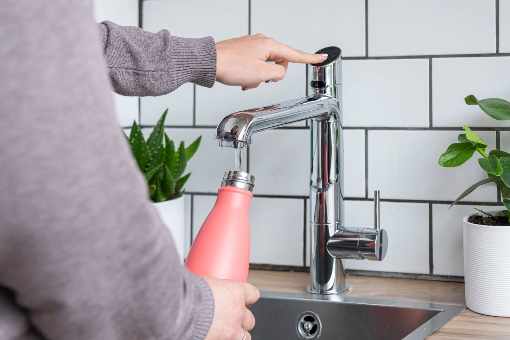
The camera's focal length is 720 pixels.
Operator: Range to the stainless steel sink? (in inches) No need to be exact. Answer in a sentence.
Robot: It's 44 inches away.
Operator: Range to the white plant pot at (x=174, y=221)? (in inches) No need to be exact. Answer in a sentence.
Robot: It's 48 inches away.
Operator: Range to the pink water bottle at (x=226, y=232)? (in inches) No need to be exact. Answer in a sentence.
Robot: It's 35 inches away.
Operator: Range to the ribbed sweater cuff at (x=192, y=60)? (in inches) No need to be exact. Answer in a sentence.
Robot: It's 42 inches away.
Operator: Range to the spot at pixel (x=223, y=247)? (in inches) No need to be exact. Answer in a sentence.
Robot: It's 35 inches away.
